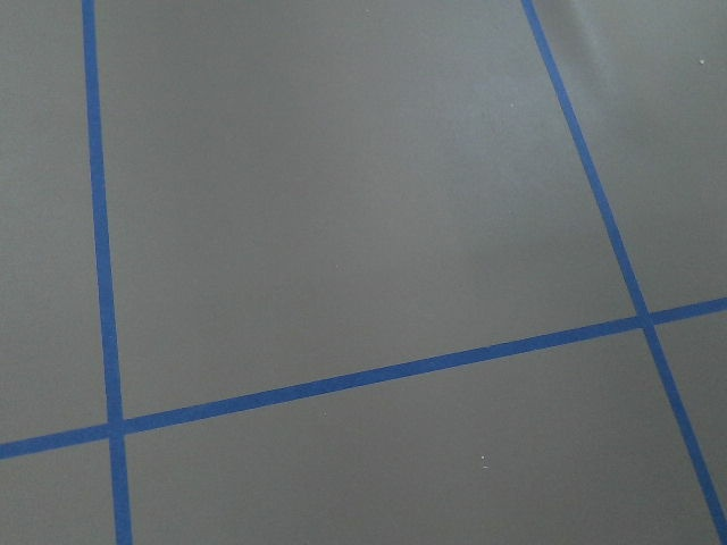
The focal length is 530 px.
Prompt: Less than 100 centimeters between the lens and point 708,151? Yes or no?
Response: yes

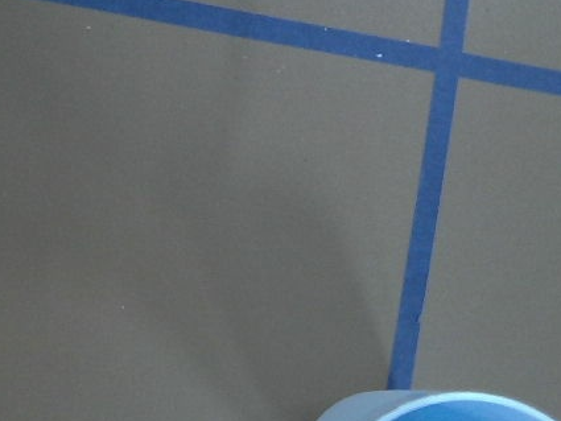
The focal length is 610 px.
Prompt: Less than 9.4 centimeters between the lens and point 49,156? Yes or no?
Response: no

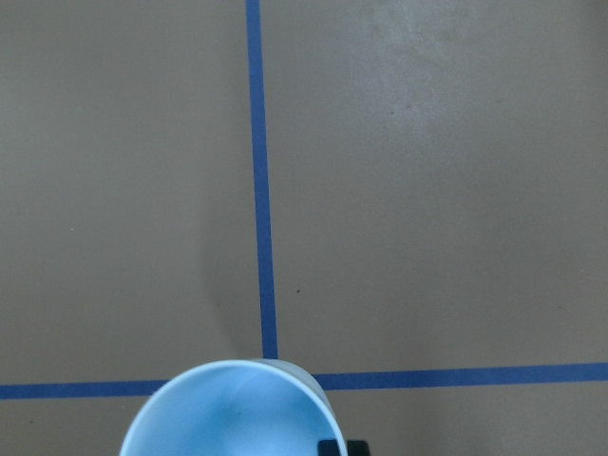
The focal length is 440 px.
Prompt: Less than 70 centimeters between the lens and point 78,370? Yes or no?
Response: yes

